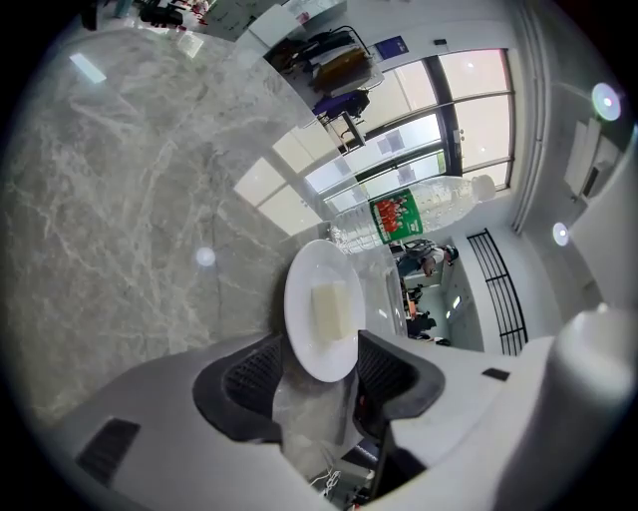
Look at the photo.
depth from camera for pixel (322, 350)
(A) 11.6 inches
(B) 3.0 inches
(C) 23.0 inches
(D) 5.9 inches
D
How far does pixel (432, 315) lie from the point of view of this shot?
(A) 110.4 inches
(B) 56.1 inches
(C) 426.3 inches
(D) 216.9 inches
D
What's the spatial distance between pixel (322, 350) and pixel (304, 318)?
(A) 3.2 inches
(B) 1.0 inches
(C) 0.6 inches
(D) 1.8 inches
D
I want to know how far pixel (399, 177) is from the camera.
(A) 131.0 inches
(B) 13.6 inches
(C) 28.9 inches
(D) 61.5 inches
A
